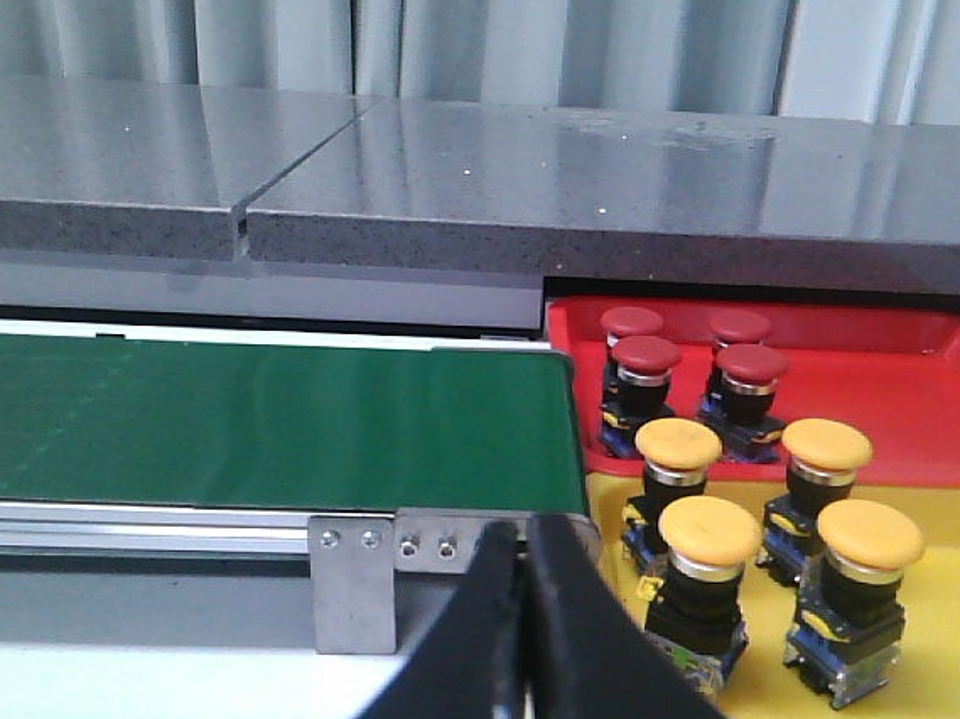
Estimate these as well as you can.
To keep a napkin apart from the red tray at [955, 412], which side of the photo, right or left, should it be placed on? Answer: Left.
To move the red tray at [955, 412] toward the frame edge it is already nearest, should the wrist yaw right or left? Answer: Left.
